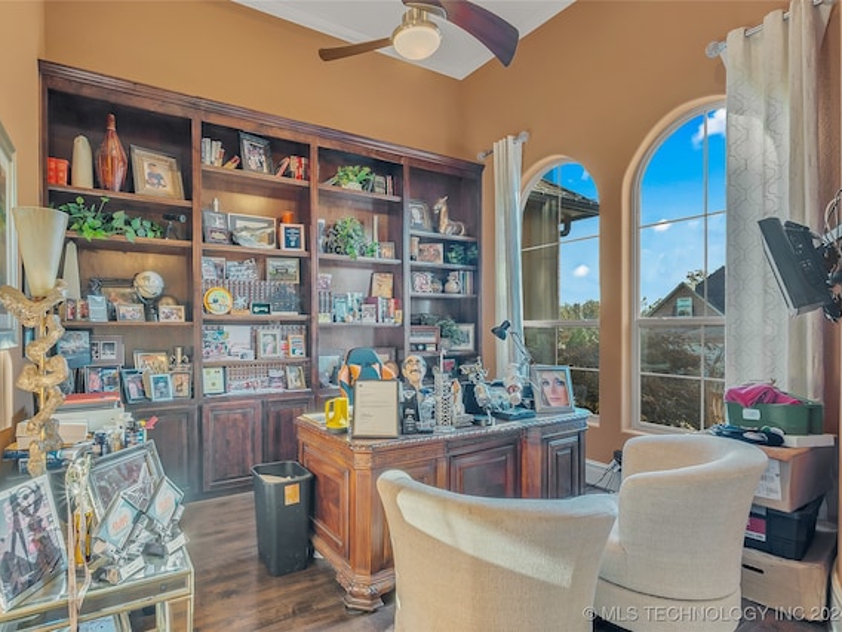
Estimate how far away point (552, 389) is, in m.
2.762
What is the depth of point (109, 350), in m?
3.354
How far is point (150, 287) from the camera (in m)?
3.414
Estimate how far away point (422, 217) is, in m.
4.723
